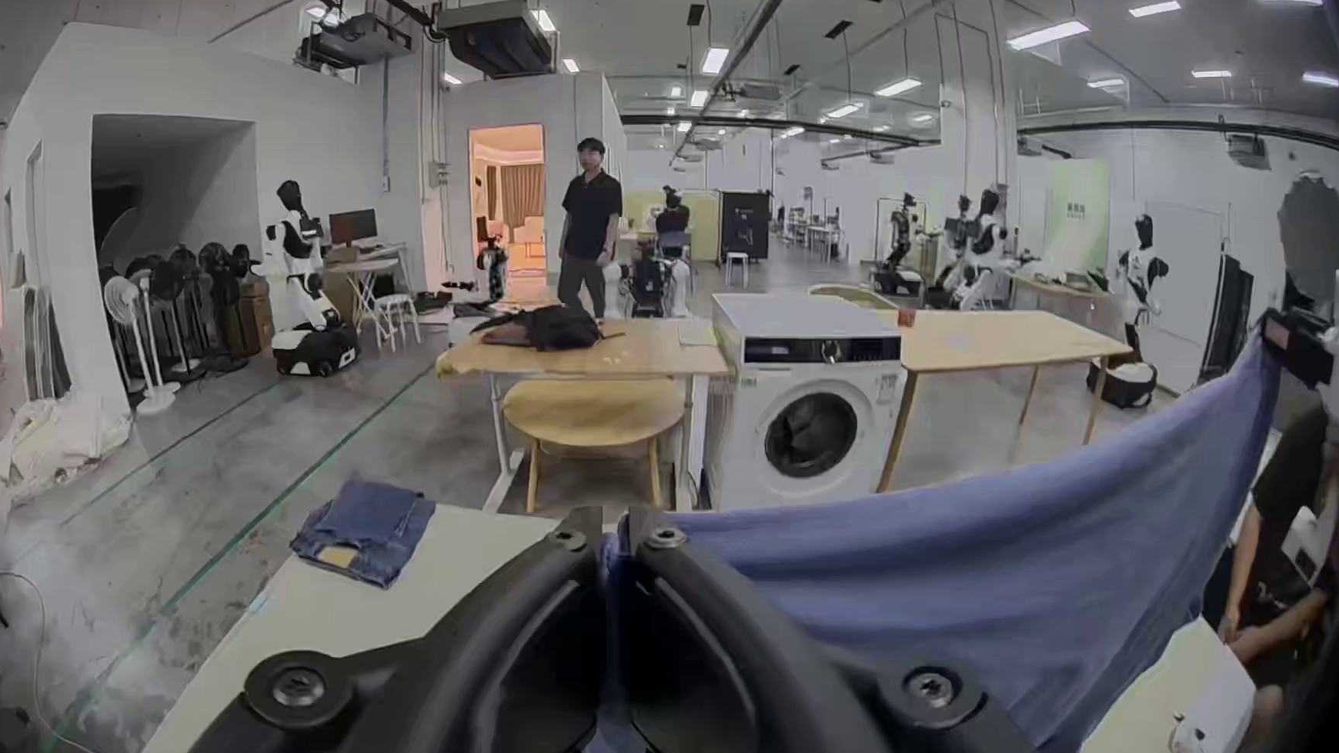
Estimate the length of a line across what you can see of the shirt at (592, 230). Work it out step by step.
True span ≈ 58.2 cm
Edges: (592, 180), (592, 258)
Apparent span = 258 - 180 = 78 px
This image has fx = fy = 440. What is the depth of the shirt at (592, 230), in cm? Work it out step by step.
Depth = focal length × true span / apparent span = 440 × 58.2 / 78 = 328.3 cm
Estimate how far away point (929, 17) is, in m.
4.531
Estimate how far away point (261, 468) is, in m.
1.839
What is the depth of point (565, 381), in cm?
201.8
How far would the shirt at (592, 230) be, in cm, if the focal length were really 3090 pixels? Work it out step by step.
Depth = focal length × true span / apparent span = 3090 × 58.2 / 78 = 2305.6 cm
